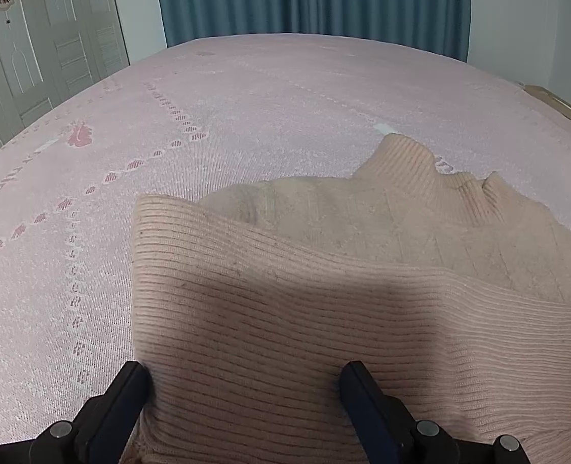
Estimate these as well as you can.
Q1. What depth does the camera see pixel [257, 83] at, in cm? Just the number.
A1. 45.2

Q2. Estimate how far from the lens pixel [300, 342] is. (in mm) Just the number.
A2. 117

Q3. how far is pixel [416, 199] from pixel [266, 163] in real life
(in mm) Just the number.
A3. 121

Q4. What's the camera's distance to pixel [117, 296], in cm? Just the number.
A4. 15.0

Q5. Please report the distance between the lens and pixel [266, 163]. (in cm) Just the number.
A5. 25.2

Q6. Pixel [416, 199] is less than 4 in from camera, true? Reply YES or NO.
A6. NO.

